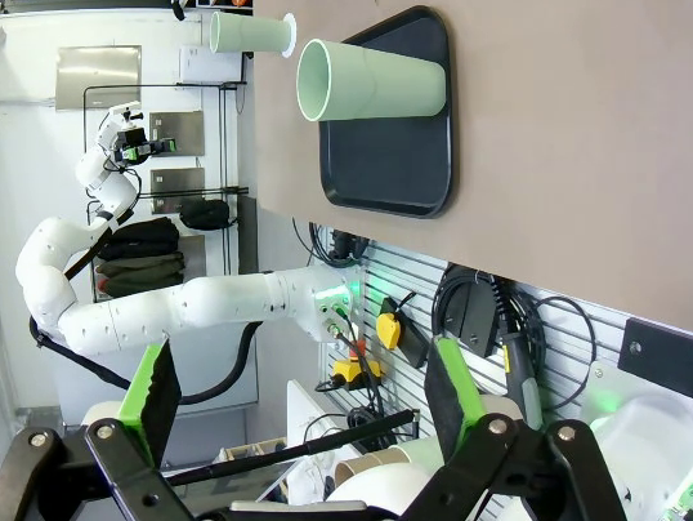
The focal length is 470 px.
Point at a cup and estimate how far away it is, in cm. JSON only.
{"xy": [347, 81], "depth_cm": 44.6}
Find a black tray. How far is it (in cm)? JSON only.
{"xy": [384, 165], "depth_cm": 65.0}
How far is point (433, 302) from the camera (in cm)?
75.8
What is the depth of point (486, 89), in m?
0.450
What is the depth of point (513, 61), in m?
0.409
